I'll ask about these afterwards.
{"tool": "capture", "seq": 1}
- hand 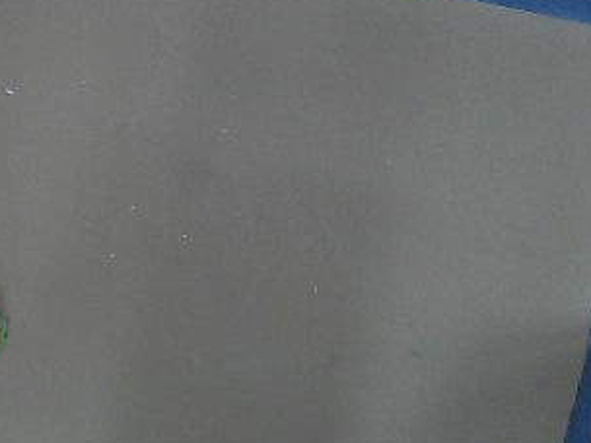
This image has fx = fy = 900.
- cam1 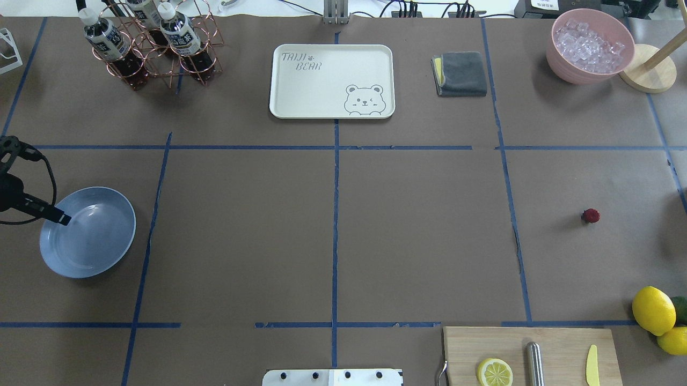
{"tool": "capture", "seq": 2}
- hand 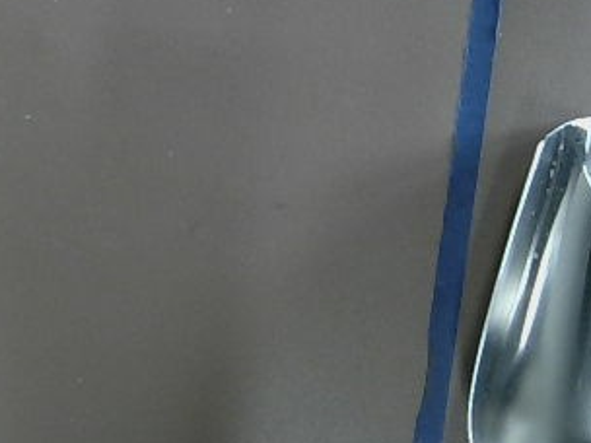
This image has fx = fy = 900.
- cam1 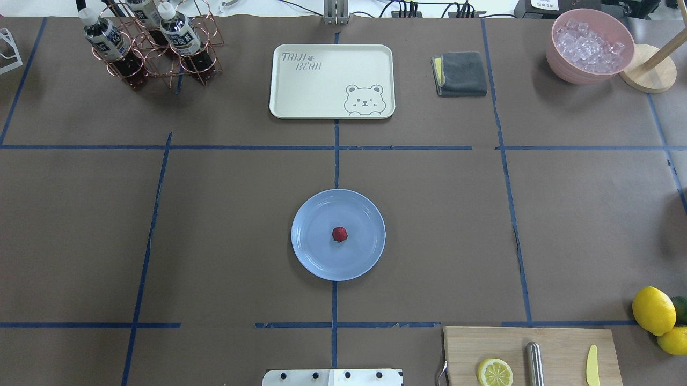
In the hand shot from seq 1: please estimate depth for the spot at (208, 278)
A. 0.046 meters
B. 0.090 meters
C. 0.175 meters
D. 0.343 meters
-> D
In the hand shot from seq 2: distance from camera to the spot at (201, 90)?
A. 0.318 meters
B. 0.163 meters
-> A
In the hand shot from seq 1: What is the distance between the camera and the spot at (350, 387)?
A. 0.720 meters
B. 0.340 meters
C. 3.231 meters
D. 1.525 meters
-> B
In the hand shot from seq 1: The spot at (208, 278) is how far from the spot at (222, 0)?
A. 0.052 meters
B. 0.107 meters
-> B
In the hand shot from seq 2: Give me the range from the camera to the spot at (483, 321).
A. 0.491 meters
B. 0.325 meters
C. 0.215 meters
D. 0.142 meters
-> B
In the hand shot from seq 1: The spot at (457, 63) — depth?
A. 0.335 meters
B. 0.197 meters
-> A
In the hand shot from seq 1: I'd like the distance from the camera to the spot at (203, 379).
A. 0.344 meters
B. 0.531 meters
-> A
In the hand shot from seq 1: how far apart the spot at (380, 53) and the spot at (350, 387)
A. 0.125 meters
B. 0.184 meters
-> A
